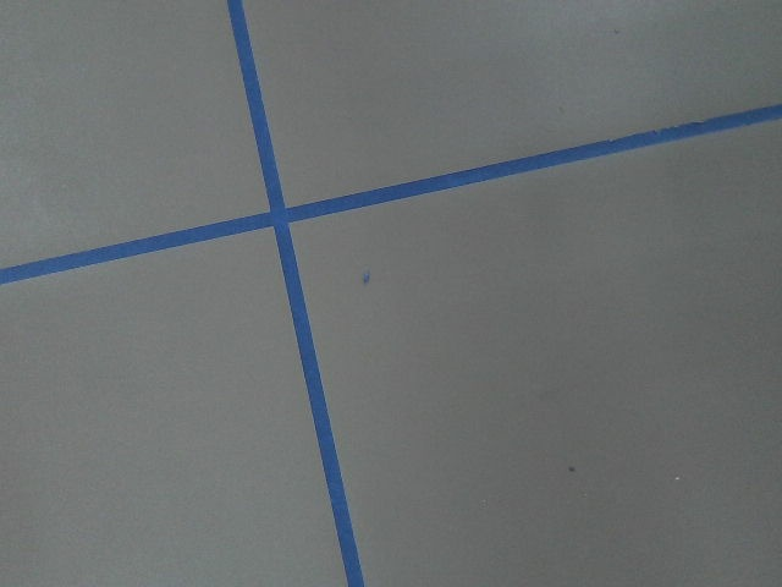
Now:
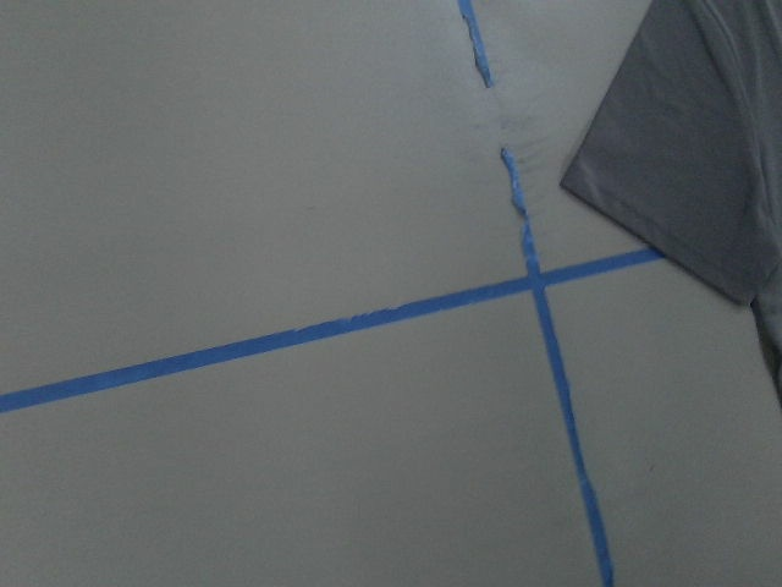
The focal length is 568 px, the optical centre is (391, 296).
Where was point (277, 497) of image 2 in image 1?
[597, 289]
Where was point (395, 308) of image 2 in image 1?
[698, 125]
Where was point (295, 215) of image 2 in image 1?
[602, 39]
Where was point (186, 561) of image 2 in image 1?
[521, 339]
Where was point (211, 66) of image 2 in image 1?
out of view
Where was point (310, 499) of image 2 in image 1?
[626, 293]
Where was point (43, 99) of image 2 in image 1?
out of view
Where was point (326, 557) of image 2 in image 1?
[642, 344]
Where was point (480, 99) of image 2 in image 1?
out of view
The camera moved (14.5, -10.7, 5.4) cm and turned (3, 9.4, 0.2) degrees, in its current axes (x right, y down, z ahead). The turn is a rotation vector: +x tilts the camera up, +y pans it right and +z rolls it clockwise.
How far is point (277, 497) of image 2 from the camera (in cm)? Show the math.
In image 1: (597, 289)
Lens distortion: small
Without the rotation = (597, 289) rotated by (-3, -9.4, -0.2) degrees = (497, 318)
Disparity in x = 497 - 277 = 220 px
Pixels from centre = 497 - 391 = 106 px
Depth = (focal length × move right - pixels from centre × move ahead) / disparity = (568 × 14.5 - 106 × 5.4) / 220 = (8236 - 572.4) / 220 = 7663.6 / 220 = 34.8 cm
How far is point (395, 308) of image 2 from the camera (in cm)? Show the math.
In image 1: (698, 125)
Lens distortion: small
Without the rotation = (698, 125) rotated by (-3, -9.4, -0.2) degrees = (583, 167)
Disparity in x = 583 - 395 = 188 px
Pixels from centre = 583 - 391 = 192 px
Depth = (focal length × move right - pixels from centre × move ahead) / disparity = (568 × 14.5 - 192 × 5.4) / 188 = (8236 - 1036.8) / 188 = 7199.2 / 188 = 38.3 cm
